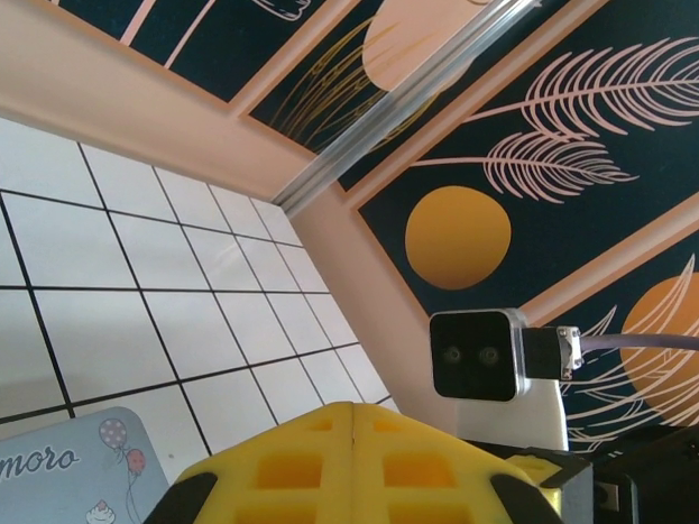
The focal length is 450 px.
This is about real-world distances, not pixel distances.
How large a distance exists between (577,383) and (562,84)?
0.46 m

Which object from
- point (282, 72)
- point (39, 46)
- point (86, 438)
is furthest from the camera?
point (282, 72)

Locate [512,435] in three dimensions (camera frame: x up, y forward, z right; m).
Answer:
(-0.077, 0.197, 0.072)

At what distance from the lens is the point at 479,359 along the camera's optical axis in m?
0.20

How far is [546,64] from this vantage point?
2.316 feet

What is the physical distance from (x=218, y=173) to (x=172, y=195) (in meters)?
0.14

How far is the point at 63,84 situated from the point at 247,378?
1.210ft

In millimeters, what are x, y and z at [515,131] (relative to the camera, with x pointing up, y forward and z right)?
(212, 723, 271)

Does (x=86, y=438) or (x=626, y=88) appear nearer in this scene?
(x=86, y=438)

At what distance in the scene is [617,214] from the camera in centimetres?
65.2

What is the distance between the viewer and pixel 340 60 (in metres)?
0.66

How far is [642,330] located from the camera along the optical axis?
0.63 meters

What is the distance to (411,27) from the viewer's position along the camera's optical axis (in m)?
0.68

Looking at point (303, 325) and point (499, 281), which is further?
point (499, 281)

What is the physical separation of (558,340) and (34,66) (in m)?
0.53

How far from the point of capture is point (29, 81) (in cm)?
44.4

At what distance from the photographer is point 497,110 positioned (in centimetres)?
73.7

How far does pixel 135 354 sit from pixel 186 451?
0.306ft

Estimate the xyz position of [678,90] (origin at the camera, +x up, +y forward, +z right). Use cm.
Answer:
(24.4, 62.7, 46.7)

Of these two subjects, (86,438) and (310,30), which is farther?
(310,30)

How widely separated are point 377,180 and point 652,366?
0.52 meters

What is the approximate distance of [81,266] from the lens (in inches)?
15.29

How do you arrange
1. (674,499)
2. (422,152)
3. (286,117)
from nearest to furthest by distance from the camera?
(674,499)
(286,117)
(422,152)
